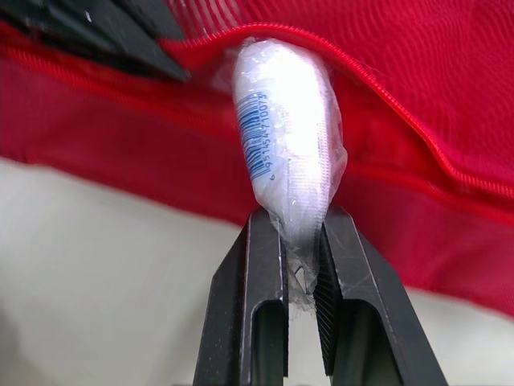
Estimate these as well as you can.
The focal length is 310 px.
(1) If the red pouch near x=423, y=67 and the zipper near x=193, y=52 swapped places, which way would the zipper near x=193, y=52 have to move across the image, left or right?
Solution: right
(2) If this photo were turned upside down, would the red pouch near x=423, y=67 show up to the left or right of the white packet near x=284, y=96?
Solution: left
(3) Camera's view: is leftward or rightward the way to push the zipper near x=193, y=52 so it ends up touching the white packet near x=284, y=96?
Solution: rightward
